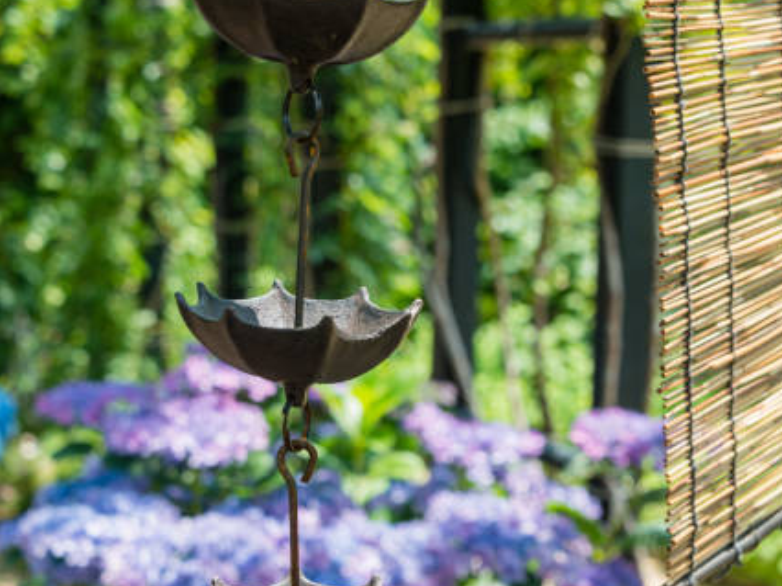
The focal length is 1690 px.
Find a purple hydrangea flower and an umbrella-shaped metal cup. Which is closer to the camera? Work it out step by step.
Purple hydrangea flower: at (188, 430), depth ≈ 139.8 cm
Umbrella-shaped metal cup: at (301, 346), depth ≈ 74.9 cm
Depths: 74.9 < 139.8
Closer: umbrella-shaped metal cup
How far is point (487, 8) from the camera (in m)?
1.994
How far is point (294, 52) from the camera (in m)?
0.765
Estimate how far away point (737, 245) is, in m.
0.886
